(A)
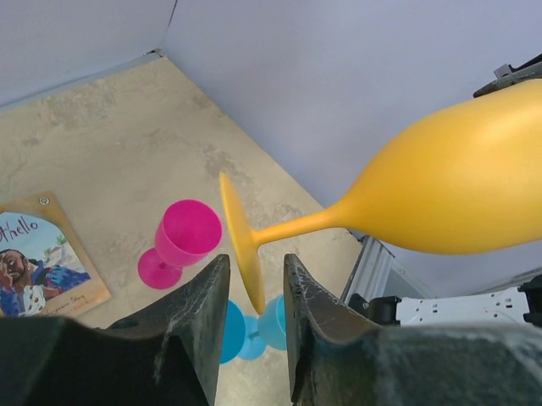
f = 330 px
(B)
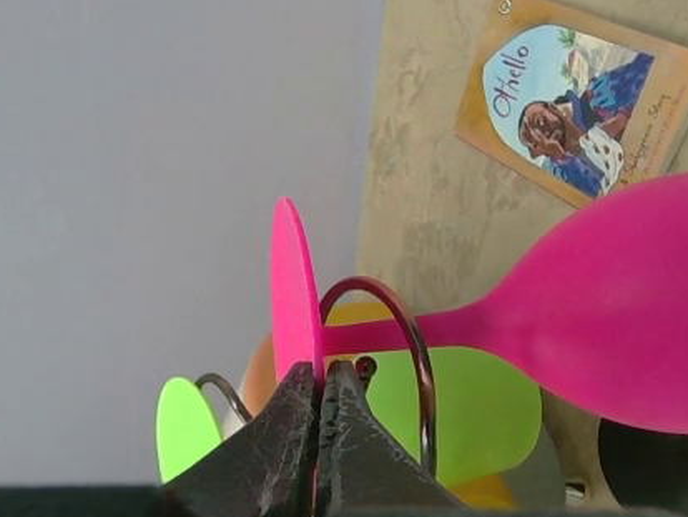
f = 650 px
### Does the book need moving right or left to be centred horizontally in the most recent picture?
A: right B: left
B: left

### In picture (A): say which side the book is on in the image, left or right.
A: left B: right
A: left

